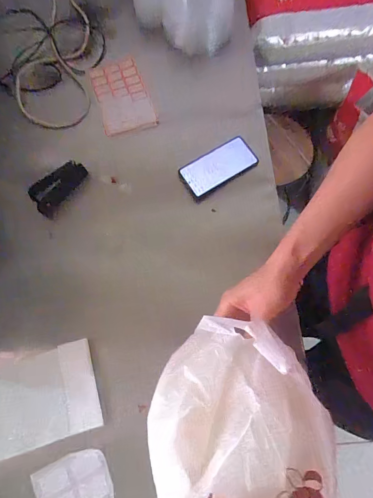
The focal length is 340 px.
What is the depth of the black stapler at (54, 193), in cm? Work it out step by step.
Opposite edges: (80, 163), (38, 211)
True size ≈ 13.6 cm
Size in the image = √((80 − 38)² + (211 − 163)²) = 64 px
Distance = focal length × true size / size in the image = 340 × 13.6 / 64 = 72.2 cm
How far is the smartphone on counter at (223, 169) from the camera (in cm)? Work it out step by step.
Opposite edges: (186, 187), (250, 148)
True size ≈ 16.0 cm
Size in the image = √((250 − 186)² + (187 − 148)²) = 75 px
Distance = focal length × true size / size in the image = 340 × 16.0 / 75 = 72.5 cm
